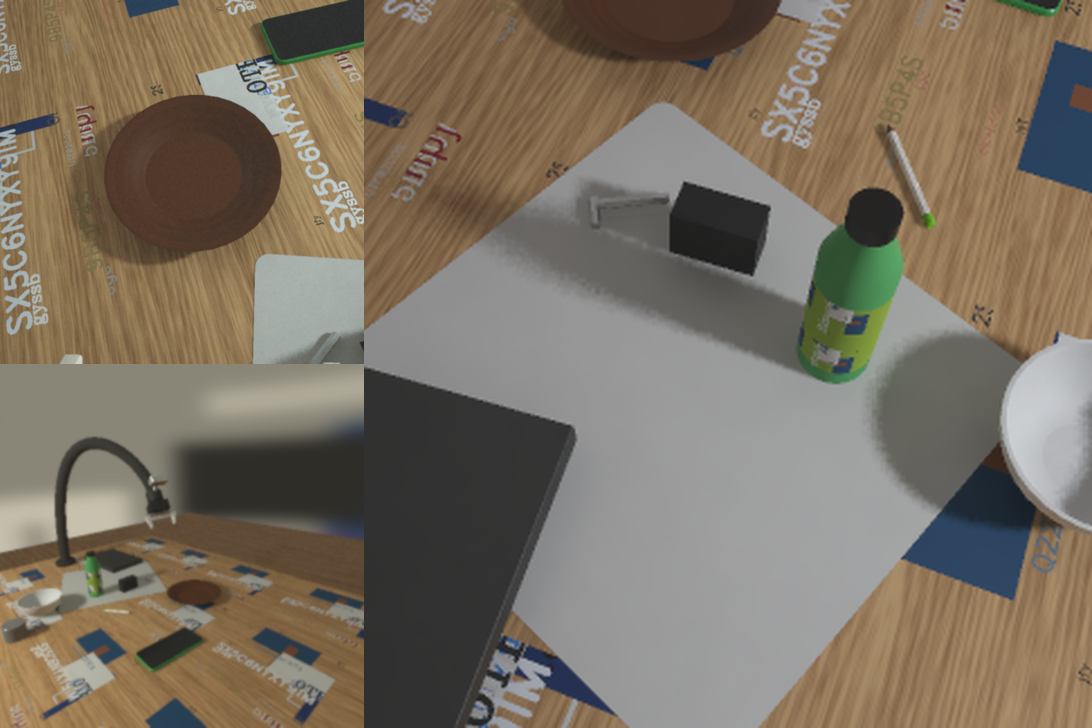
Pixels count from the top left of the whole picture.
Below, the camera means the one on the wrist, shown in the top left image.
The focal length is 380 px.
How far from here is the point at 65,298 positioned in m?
0.364

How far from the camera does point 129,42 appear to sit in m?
0.504

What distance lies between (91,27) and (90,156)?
20.6 centimetres

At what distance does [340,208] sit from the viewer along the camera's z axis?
1.228 feet

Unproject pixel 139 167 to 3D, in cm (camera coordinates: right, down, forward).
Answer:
(-4.5, -1.5, 41.0)

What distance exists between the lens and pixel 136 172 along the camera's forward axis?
0.407 m

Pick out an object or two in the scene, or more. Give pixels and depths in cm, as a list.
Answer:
- plate (193, 173): 40.4 cm
- phone (328, 30): 46.9 cm

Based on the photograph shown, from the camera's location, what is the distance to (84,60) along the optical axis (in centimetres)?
49.7

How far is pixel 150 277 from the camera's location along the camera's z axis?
0.364m

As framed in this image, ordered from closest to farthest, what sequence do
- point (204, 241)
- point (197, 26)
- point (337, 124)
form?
point (204, 241)
point (337, 124)
point (197, 26)

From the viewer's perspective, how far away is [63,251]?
0.384 metres

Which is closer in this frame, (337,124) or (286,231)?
(286,231)

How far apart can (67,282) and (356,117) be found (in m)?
0.355

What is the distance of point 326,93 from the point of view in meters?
0.437

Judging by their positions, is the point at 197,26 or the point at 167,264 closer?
the point at 167,264

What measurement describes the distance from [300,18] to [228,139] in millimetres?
205

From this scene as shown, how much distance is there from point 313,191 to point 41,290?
0.943 ft

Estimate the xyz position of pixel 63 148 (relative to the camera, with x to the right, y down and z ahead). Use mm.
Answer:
(-136, -38, 439)
